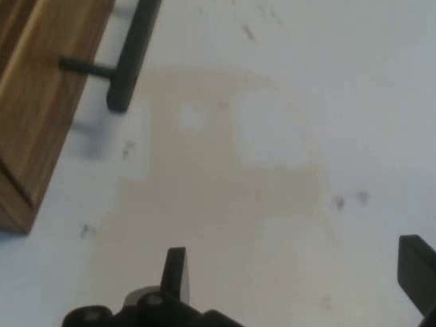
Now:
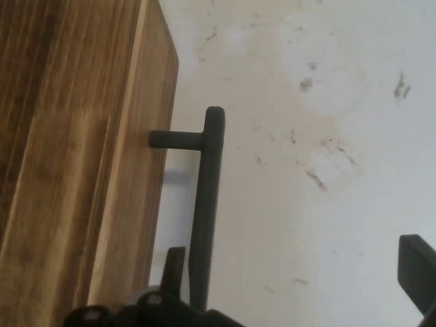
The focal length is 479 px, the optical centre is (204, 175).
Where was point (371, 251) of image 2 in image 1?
[286, 92]
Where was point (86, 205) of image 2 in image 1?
out of view
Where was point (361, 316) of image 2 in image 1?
[271, 136]
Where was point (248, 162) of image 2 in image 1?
[193, 14]
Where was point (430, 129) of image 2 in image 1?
[348, 14]
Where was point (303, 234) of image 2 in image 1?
[232, 73]
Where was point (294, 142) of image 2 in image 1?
[235, 6]
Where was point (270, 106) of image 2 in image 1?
out of view
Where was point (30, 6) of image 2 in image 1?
out of view
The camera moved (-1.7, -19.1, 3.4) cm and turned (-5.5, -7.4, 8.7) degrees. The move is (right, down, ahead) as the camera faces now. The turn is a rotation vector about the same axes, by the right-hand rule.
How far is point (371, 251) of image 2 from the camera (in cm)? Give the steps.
Match in image 1: (286, 92)
Lens distortion: small
Corrected for the turn = (286, 92) rotated by (5.5, 7.4, -8.7) degrees = (336, 23)
Parallax in y = 23 − 251 = -228 px
Pixels from centre = 23 − 175 = -152 px
Depth = (focal length × move down − pixels from centre × move ahead) / parallax = (479 × (-19.1) − (-152) × 3.4) / (-228) = (-9148.9 − (-516.8)) / (-228) = -8632.1 / (-228) = 37.9 cm
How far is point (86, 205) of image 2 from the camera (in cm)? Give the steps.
Match in image 1: out of view, so can't triangulate
Depth ≈ 27.9 cm
